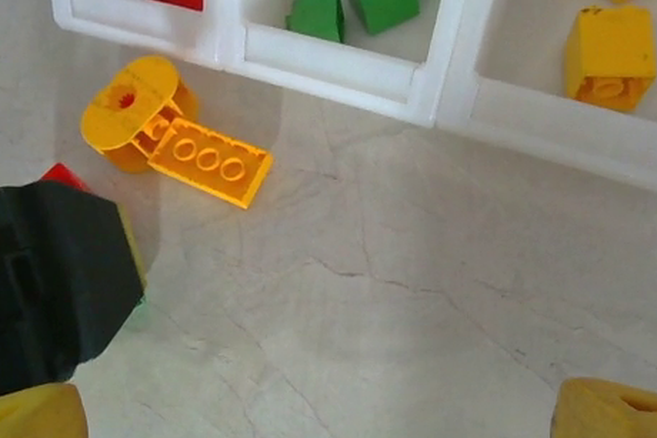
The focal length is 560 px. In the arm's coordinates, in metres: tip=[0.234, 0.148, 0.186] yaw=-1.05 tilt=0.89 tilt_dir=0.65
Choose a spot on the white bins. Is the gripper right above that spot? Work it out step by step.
White bins: at (332, 72)
Where the gripper would land: (380, 436)
Offset right in the image ≈ -0.011 m
Offset up in the image ≈ 0.168 m
Image right, in the arm's axes = (cos(yaw), sin(yaw)) = (cos(-1.05), sin(-1.05)) = (0.498, -0.867)
Image up, in the arm's axes = (-sin(yaw), cos(yaw)) = (0.867, 0.498)
Move = offset right × image right + offset up × image up = -0.011 × (0.498, -0.867) + 0.168 × (0.867, 0.498) = (0.140, 0.093) m
Target = tip + move = (0.234, 0.148) + (0.140, 0.093) = (0.374, 0.241) m
Distance to move = √(0.140² + 0.093²) = 0.168 m
Lined up (within 0.02 m)? 0.168 ≥ 0.02, so no
